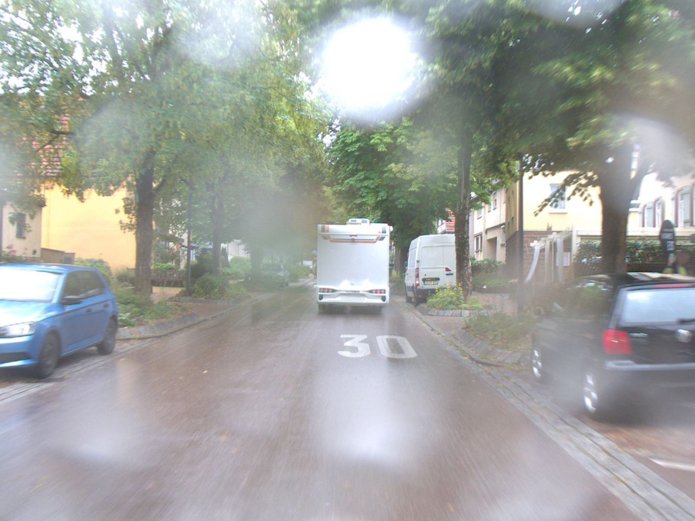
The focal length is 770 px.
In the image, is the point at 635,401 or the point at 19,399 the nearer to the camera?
the point at 635,401

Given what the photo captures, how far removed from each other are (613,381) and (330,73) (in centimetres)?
813

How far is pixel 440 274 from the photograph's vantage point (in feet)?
88.8

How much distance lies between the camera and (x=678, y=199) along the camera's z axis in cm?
2656

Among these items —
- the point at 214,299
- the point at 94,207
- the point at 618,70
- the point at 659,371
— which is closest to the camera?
the point at 659,371

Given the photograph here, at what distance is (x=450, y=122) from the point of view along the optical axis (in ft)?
43.7

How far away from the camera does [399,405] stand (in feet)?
27.6

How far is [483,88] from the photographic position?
10959mm

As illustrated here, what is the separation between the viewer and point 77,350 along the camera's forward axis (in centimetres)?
1162

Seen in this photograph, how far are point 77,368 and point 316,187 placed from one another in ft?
110

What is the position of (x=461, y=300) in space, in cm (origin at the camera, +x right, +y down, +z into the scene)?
(345, 116, 2332)

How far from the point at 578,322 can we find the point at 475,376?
3133 millimetres

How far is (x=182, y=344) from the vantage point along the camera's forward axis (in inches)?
569

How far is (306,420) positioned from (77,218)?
126ft

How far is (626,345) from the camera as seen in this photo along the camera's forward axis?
738 cm

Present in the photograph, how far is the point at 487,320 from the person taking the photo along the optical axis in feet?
51.4

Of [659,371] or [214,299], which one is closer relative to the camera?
[659,371]

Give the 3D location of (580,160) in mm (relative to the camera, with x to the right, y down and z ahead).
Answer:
(3174, -1301, 10408)

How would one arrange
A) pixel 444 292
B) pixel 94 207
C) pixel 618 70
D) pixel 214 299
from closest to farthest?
pixel 618 70, pixel 444 292, pixel 214 299, pixel 94 207

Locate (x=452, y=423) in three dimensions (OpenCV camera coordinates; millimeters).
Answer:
(1011, 1499, 7384)

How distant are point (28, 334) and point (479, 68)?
698 cm

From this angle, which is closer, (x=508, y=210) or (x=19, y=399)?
(x=19, y=399)

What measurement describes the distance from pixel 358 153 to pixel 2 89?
20.4m
